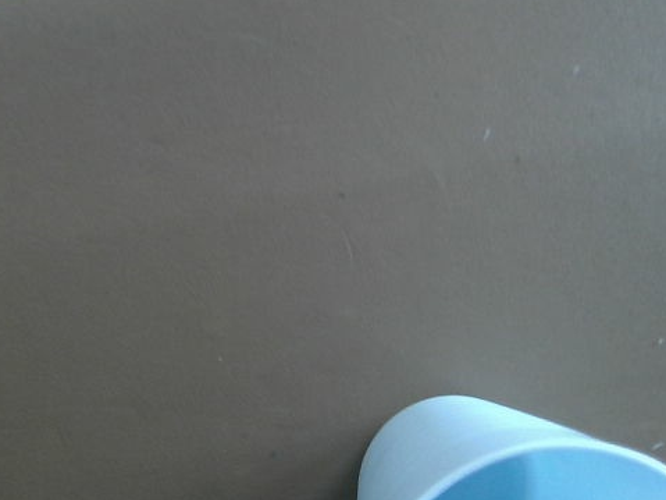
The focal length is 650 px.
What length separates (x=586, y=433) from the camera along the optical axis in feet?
0.676

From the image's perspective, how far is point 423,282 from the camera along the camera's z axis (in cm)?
20.4

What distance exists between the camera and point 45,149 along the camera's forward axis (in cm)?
19.6

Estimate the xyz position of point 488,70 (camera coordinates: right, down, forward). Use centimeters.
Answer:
(4.8, -5.5, 20.7)

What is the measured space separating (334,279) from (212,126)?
0.198 ft

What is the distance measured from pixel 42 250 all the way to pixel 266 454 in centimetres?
9.4

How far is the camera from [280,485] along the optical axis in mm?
199

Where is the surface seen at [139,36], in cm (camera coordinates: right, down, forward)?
(-5.9, -6.5, 19.9)

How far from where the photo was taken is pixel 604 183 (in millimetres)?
209

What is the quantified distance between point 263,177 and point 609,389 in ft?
0.419

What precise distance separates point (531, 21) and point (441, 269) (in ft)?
0.267

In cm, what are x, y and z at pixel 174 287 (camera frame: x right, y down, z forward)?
(-4.9, 1.2, 19.8)

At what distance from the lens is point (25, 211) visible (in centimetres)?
19.5

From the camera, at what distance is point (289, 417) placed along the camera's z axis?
20.0 centimetres

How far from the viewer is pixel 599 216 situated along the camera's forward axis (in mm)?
208

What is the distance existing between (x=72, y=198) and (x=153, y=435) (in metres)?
0.077

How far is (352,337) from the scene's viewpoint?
7.94 inches

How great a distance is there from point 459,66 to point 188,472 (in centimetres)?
15.2
